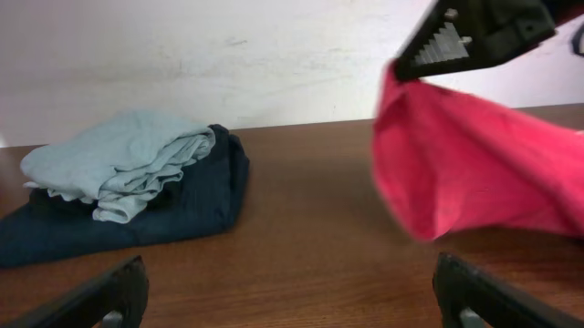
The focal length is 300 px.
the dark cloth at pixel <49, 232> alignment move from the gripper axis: Left: 0.258m / down: 0.130m
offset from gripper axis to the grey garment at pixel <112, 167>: Left: 0.195m / down: 0.071m
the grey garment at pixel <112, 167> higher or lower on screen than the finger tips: Higher
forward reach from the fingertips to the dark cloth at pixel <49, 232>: 0.176m
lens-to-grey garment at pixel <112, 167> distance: 0.320m
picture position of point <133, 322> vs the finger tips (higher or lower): Lower
